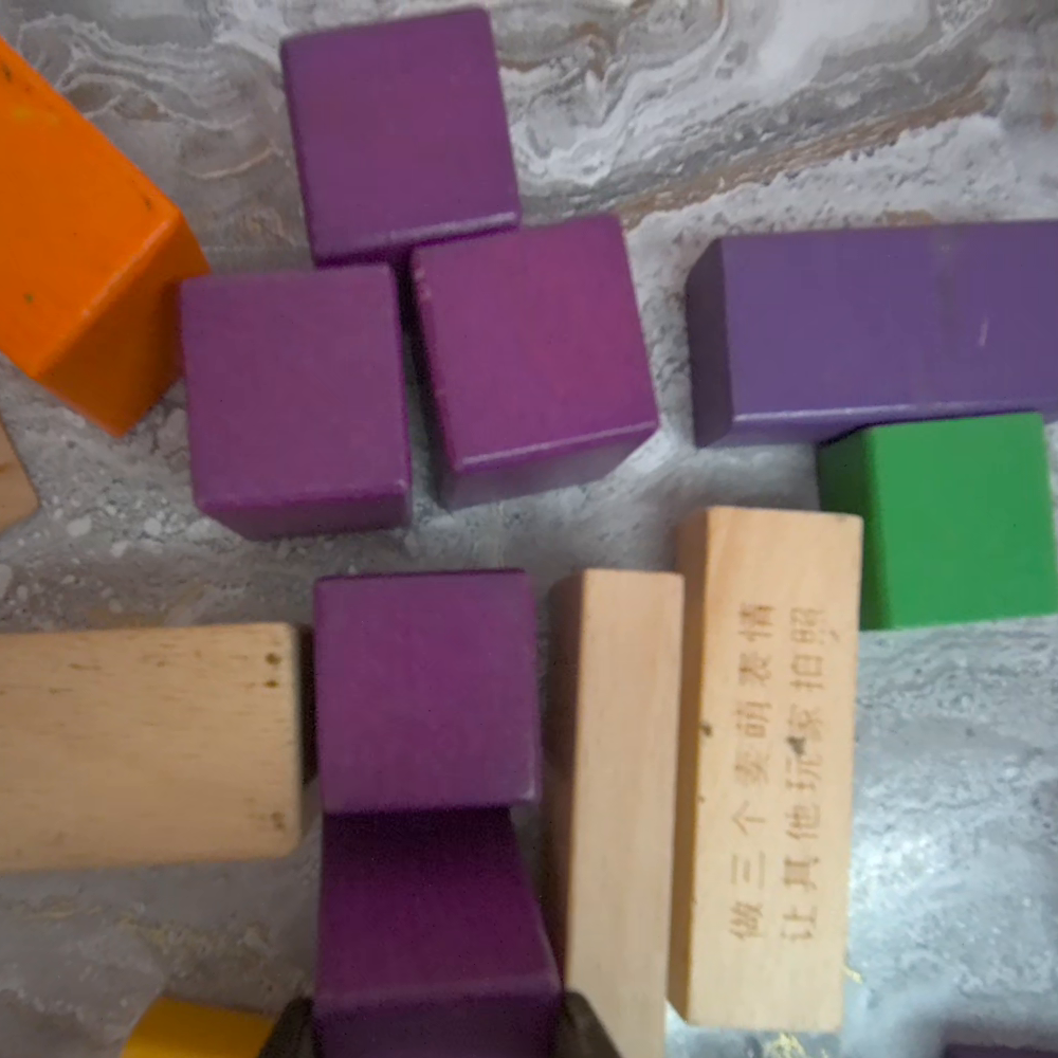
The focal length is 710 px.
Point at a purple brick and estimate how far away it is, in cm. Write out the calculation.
Position in the image: (843, 328)
Edges: (885, 228), (897, 421)
Apparent size = sqrt((897 - 885)**2 + (421 - 228)**2) = 193 px
Real size ~ 2.9 cm
Distance from the camera = focal length * real size / apparent size = 710 * 2.9 / 193 = 10.7 cm
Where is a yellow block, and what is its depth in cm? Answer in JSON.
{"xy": [187, 1055], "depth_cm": 10.6}
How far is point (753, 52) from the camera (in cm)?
12.9
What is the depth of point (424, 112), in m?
0.097
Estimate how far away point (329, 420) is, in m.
0.095
